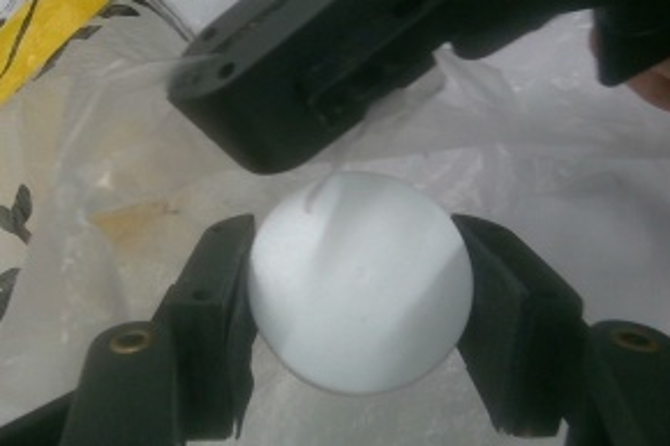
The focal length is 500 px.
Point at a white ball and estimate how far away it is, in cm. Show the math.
Position in the image: (361, 264)
Opposite edges: (248, 283), (472, 283)
Size in the image = 472 - 248 = 224 px
True size ≈ 3.5 cm
Depth = focal length · true size / size in the image = 500 · 3.5 / 224 = 7.8 cm
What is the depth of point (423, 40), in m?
0.077
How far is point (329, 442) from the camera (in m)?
0.172
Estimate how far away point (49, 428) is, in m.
0.064
